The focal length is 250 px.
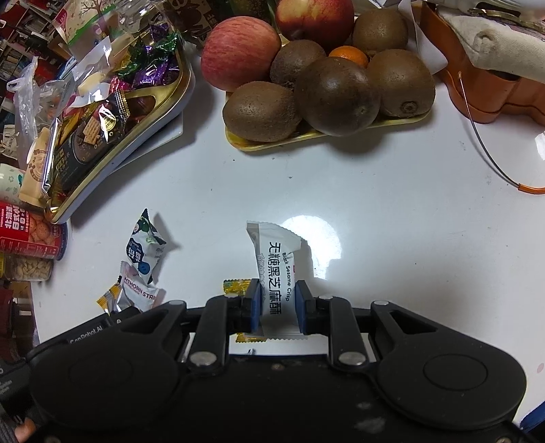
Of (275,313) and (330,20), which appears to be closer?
(275,313)

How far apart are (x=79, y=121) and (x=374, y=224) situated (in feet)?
1.126

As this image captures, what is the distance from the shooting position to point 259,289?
0.132 metres

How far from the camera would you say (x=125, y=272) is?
0.227 meters

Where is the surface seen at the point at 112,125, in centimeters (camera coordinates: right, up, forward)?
(-17.3, 10.1, 20.7)

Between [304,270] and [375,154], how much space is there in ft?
0.360

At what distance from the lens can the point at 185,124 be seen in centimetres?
25.8

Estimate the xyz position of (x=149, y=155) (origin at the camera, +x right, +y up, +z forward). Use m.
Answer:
(-0.157, 0.081, 0.268)

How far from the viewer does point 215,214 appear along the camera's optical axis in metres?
0.225

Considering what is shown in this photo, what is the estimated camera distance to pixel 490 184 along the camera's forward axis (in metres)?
0.157

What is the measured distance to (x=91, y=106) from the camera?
0.210 meters

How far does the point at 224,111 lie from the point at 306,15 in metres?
0.113

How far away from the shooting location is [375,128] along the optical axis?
7.69 inches

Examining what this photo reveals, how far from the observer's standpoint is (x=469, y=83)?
5.55 inches

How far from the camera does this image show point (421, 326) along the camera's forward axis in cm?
6.9

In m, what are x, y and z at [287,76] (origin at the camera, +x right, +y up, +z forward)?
(0.007, 0.119, 0.182)

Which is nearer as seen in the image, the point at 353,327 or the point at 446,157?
the point at 353,327

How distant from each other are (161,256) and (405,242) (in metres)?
0.223

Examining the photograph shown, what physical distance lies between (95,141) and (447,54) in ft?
1.152

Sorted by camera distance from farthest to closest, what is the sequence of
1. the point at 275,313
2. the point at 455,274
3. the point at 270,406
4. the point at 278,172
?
the point at 278,172 → the point at 455,274 → the point at 275,313 → the point at 270,406

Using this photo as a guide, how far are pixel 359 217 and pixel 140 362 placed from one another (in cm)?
17.3

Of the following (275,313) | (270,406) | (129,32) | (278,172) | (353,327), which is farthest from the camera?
(129,32)
